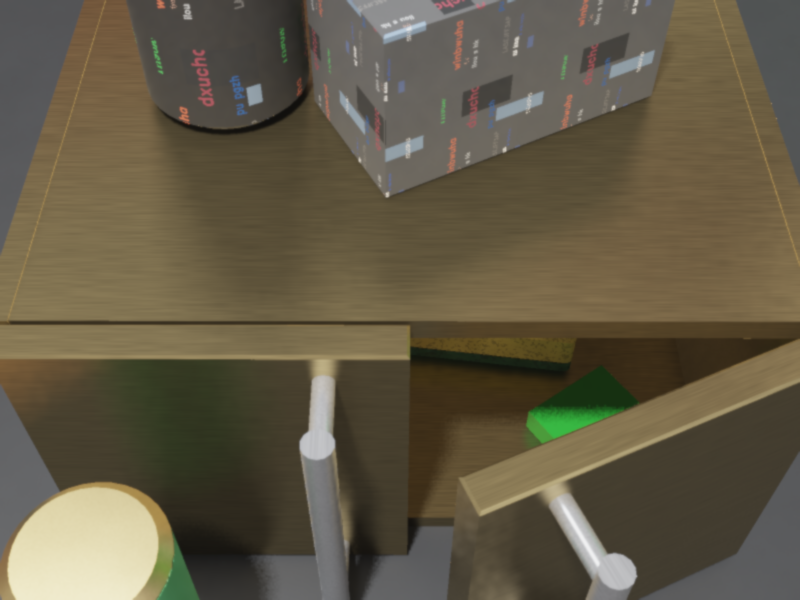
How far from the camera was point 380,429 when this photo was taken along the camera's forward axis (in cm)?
36.5

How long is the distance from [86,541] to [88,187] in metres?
0.136

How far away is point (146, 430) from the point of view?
0.366 metres

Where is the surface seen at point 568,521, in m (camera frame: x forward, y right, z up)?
(0.306, 0.051, -0.067)

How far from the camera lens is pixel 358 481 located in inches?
15.56

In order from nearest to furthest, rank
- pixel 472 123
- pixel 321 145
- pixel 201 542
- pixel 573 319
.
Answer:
pixel 573 319 < pixel 472 123 < pixel 321 145 < pixel 201 542

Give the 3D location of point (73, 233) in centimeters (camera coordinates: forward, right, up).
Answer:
(36.4, -11.8, 2.4)

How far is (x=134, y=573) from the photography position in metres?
0.305

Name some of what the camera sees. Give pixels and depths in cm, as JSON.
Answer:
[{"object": "block", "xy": [580, 405], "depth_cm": 47.3}]

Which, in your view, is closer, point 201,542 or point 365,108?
point 365,108

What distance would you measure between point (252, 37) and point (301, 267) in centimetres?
8.5

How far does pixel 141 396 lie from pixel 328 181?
0.105 meters

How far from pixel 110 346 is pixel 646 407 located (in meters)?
0.174

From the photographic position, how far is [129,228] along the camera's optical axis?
36.5 centimetres

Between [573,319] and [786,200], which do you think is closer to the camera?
[573,319]

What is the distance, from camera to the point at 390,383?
34.1 centimetres

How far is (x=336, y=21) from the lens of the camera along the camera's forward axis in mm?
350

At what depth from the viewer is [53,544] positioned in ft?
1.018
